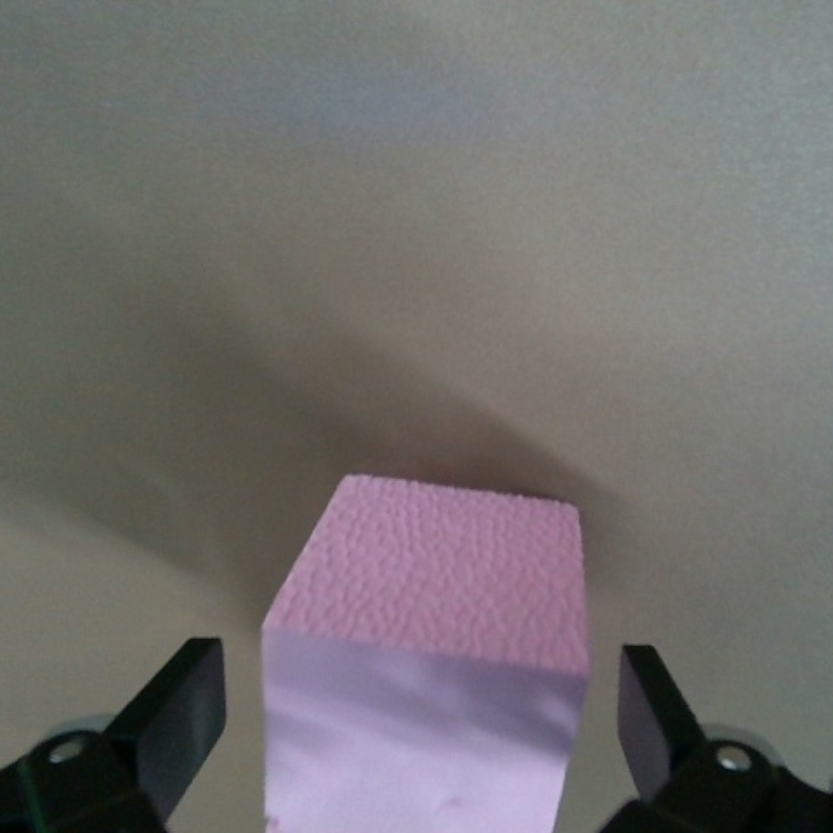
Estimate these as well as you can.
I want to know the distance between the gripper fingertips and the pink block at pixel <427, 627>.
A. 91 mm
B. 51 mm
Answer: B. 51 mm
